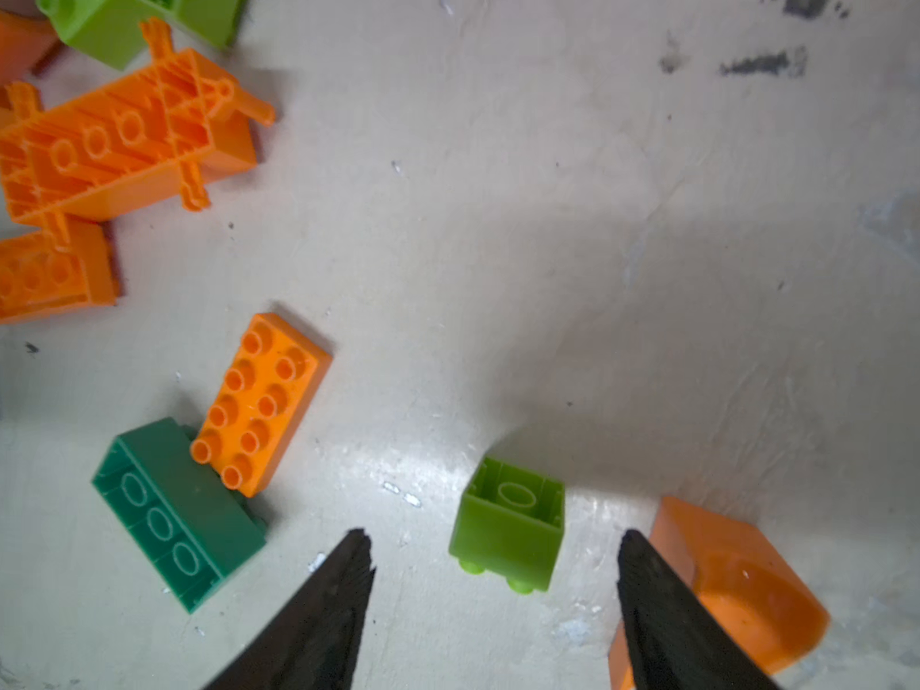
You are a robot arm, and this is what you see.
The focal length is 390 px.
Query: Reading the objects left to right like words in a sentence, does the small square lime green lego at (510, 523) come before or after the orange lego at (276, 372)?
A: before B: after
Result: B
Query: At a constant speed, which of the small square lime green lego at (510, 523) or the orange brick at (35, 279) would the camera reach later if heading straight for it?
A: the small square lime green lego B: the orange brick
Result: B
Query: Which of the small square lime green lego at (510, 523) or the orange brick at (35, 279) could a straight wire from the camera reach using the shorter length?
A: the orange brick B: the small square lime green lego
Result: B
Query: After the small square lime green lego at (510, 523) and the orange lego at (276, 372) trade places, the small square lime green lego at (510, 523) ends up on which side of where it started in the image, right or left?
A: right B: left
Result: B
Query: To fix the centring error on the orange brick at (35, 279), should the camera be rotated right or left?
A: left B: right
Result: A
